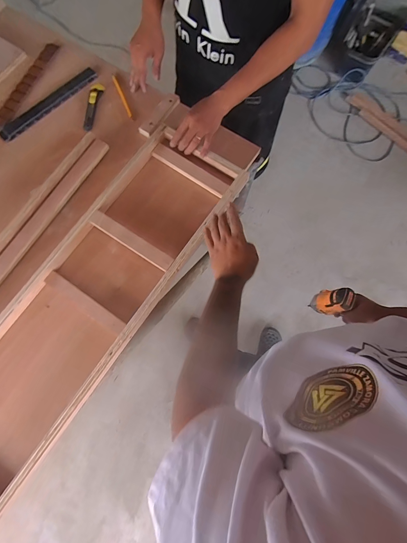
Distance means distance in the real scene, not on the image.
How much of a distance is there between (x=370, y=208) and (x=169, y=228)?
1468 mm

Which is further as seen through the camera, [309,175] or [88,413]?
[309,175]

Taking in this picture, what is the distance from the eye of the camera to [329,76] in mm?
1837

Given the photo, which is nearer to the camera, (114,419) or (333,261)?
(114,419)

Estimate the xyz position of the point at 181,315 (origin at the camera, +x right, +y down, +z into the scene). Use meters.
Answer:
(-0.118, 0.243, 1.548)

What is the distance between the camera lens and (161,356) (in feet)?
4.84

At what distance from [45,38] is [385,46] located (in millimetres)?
2051

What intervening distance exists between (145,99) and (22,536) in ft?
5.93

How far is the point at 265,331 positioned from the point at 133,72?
1.18 metres

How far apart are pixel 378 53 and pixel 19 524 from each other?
127.38 inches

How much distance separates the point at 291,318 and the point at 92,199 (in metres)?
1.19

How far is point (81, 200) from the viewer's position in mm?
706

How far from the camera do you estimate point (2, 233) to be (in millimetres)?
669

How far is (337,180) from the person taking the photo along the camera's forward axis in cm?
169.4

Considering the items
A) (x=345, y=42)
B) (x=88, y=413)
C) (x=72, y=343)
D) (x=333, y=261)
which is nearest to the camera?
(x=72, y=343)

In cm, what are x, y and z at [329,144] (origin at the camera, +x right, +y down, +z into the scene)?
(76.6, -76.7, 171.8)

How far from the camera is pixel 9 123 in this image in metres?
0.76

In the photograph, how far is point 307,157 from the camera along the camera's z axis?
167.6cm

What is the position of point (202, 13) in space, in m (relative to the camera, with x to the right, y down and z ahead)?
(-0.001, -0.584, 0.642)

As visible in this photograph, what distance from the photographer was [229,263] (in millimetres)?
557

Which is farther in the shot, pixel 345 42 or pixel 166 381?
pixel 345 42

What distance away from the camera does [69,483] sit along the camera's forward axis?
52.21 inches

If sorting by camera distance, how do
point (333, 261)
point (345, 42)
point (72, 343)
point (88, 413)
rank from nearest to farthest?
point (72, 343)
point (88, 413)
point (333, 261)
point (345, 42)
